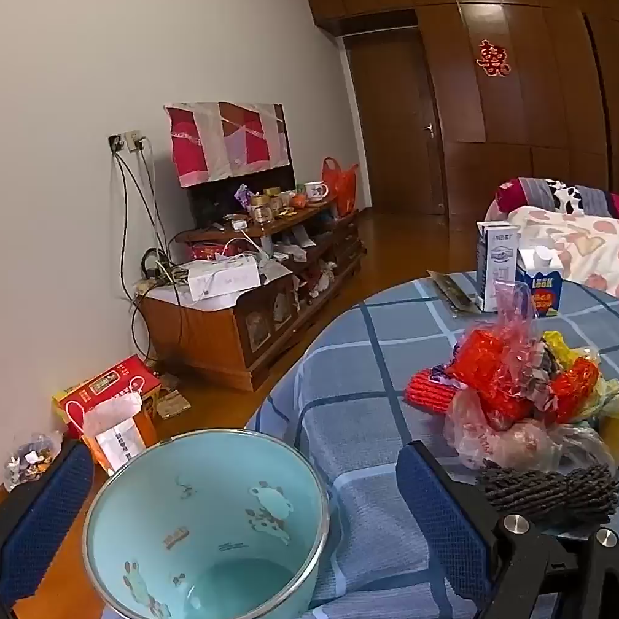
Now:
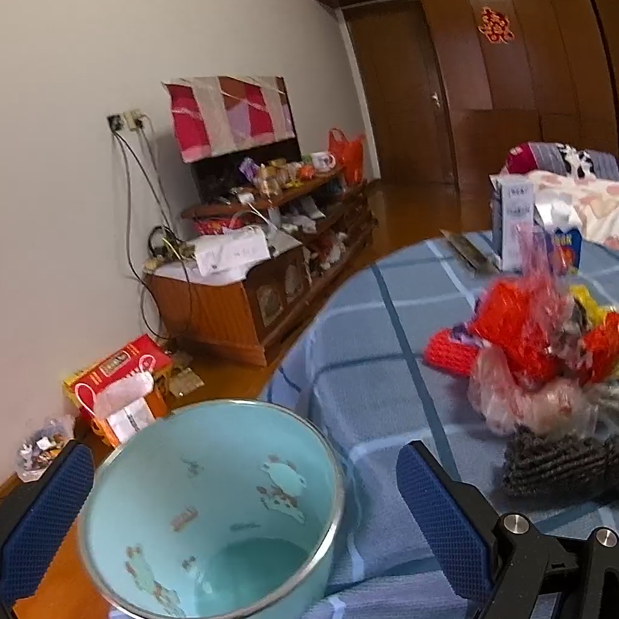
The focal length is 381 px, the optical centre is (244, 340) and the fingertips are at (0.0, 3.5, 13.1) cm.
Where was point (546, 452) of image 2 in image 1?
[509, 485]
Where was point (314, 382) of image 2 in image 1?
[302, 415]
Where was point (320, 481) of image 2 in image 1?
[306, 506]
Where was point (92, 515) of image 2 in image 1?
[95, 527]
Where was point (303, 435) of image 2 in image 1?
[292, 463]
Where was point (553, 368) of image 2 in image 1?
[523, 409]
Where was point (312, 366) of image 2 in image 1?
[300, 400]
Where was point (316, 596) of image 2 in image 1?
[301, 610]
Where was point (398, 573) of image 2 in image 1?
[376, 588]
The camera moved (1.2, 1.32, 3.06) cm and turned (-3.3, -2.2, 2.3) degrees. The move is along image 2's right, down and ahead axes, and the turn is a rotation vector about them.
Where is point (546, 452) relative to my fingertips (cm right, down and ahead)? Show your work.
Same point in image 1: (509, 485)
Lens distortion: too large to triangulate
Depth ~ 17.6 cm
Right of the camera ~ 19.1 cm
Down from the camera ~ 7.1 cm
Offset = (right, down, depth) - fingertips = (19.1, 7.1, 17.6) - (0.0, 3.5, 13.1) = (19.1, 3.6, 4.5) cm
Would closing now pinch that exact spot? no
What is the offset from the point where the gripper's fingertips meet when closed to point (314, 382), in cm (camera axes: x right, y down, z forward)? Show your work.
Same point in image 1: (302, 415)
Lens distortion: small
With the camera's turn undone = (302, 415) rotated by (3.3, 2.2, -2.3) degrees = (319, 390)
Disparity in y = 390 - 382 = 8 px, too small to triangulate
Depth ~ 36.7 cm
Right of the camera ~ 6.9 cm
Down from the camera ~ 4.1 cm
Offset = (right, down, depth) - fingertips = (6.9, 4.1, 36.7) - (0.0, 3.5, 13.1) = (6.9, 0.6, 23.6) cm
Would closing now pinch that exact spot? no
